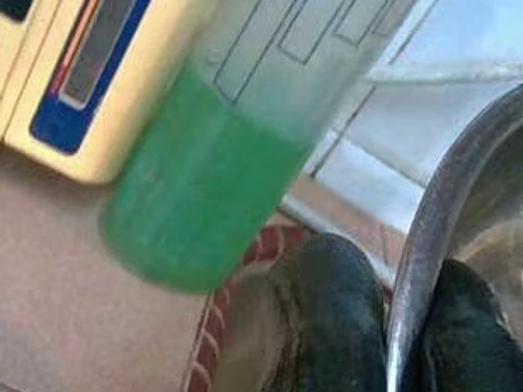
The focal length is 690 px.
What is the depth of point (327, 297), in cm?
7.8
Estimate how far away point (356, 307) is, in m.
0.076
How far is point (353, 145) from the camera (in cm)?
44.3
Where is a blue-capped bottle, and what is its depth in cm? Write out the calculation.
Position in the image: (244, 101)
Edge pixels: (201, 31), (339, 110)
Apparent span = √((339 - 201)² + (110 - 31)²) = 159 px
True span ≈ 5.5 cm
Distance from the camera = focal length × true span / apparent span = 690 × 5.5 / 159 = 23.9 cm
